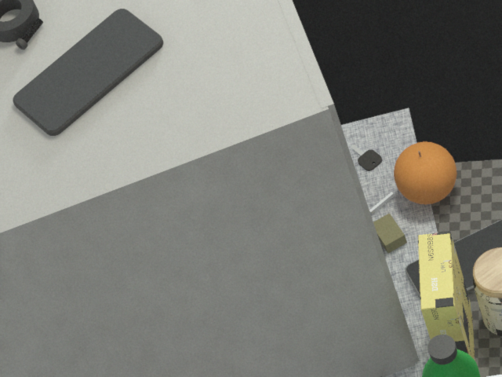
[request] Is the bolt at (29, 34) nearer the camera than the block at (389, 233), or is it the reverse? Tell me briefly.
[reply] Closer: the bolt
[request] Which is farther from the spot the photo was taken from, the point at (376, 350) or the point at (243, 67)? Tell me briefly.
[reply] The farther one is the point at (376, 350).
[request] what's the real distance the block at (389, 233) to the bolt at (29, 34)
A rough figure will do. Tell me briefly.
[reply] Close to 0.6 m.
[request] How much distance separates the camera from the box at (444, 291)? A rough figure will do. Tell me briefly.
[reply] Roughly 2.2 m.
[request] In terms of depth, which comes first from the camera: the point at (139, 82) or the point at (422, 144)? Tell me briefly.
[reply] The point at (139, 82), by the look of it.
[request] Measure how far the box at (444, 291) and the point at (243, 67) are from each other. A rough figure will do. Tell me briefly.
[reply] Close to 0.4 m.
[request] How far off is the point at (294, 374) from whoever took this picture? A rough figure will do. Tell me briefly.
[reply] It's about 2.3 m away.
